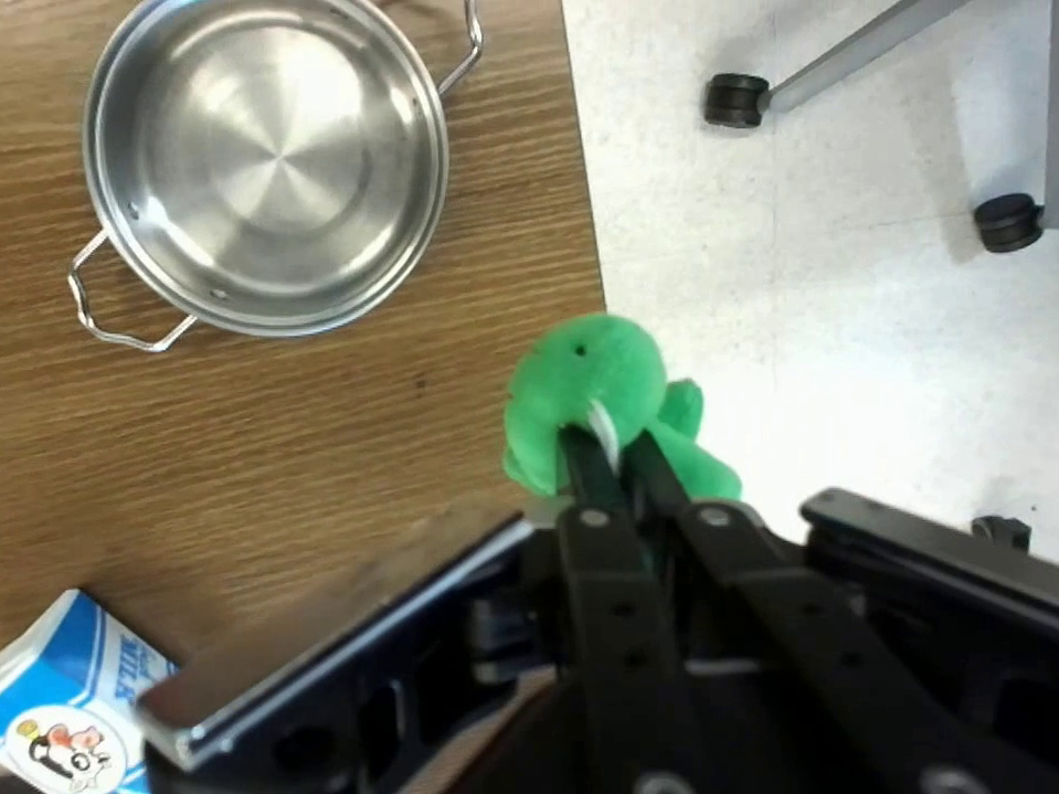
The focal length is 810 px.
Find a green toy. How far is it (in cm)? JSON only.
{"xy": [593, 368], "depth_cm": 16.8}
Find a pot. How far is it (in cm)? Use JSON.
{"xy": [271, 176], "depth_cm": 24.9}
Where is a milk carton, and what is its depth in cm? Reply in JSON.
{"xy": [77, 689], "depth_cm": 25.0}
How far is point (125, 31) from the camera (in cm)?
21.9
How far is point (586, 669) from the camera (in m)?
0.09
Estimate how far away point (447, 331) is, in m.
0.28
